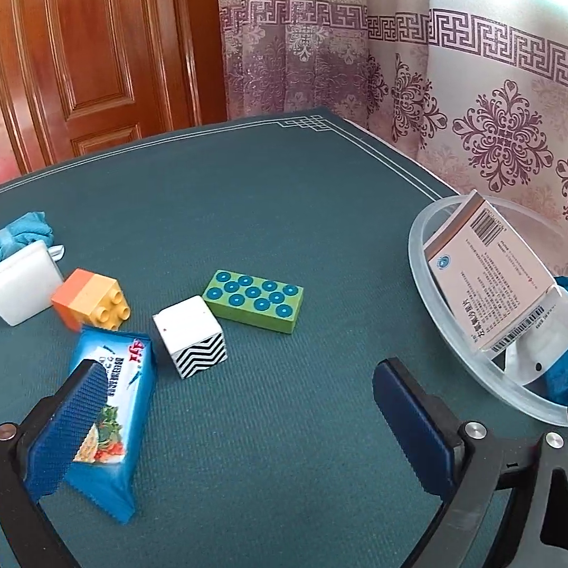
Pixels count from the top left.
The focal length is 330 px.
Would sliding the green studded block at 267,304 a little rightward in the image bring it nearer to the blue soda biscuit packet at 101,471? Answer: no
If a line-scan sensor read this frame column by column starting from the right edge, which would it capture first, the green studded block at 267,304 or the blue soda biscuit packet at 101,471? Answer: the green studded block
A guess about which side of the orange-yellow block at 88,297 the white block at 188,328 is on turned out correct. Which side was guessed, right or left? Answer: right
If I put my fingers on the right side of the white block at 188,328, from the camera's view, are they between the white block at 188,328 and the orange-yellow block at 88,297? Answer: no
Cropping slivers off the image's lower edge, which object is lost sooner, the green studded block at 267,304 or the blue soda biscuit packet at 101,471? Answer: the blue soda biscuit packet
